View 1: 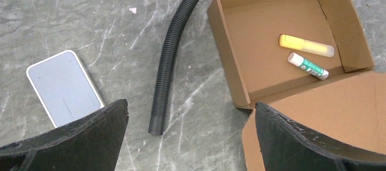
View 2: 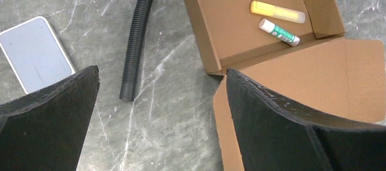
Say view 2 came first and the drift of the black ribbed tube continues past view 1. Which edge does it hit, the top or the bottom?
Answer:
the bottom
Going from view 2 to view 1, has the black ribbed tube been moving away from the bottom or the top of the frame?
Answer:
the top
